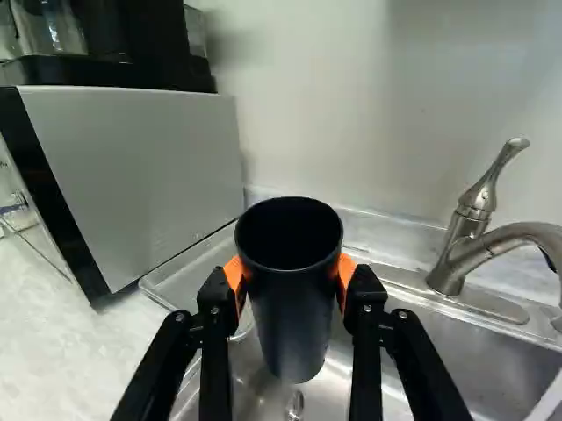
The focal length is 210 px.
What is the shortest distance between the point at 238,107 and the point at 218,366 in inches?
23.27

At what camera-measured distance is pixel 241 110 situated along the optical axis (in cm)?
55.1

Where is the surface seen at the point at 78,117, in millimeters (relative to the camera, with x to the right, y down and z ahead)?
(-256, -123, 250)

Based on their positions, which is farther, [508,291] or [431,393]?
[508,291]

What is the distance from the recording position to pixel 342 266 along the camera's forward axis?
153 millimetres

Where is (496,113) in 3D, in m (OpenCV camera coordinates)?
(0.345, -0.174, 0.337)

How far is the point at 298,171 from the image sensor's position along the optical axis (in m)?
0.55

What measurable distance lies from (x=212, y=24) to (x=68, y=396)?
0.73m

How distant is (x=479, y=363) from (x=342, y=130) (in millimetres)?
500

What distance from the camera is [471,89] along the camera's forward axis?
0.34 metres

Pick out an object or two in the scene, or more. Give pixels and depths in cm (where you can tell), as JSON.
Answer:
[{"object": "black cup", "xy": [293, 324]}, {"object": "shallow metal tray", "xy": [190, 279], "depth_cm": 41.2}]

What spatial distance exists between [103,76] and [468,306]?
2.171 feet

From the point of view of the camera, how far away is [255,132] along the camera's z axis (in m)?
0.56

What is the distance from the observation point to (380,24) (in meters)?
0.36

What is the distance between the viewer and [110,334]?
1.001 ft

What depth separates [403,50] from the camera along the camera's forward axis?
35.9 cm

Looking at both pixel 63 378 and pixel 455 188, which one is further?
pixel 455 188

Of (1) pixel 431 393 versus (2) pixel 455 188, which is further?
(2) pixel 455 188
